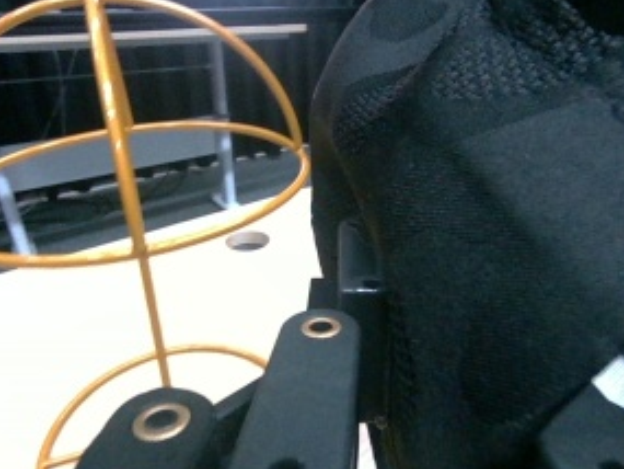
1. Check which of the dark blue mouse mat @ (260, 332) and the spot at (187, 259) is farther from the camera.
no dark blue mouse mat visible
2. Work out whether the spot at (428, 95) or the spot at (163, 82) is the more distant one.
the spot at (163, 82)
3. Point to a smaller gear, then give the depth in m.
not in frame
4. How far away does the fabric @ (537, 224) sit from the point where this was shot?
~0.055 m
5. Does the spot at (259, 104) fall at a range of less than 5.6 m from the camera? Reply YES or NO.
YES
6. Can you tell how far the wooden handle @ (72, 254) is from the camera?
no wooden handle in view
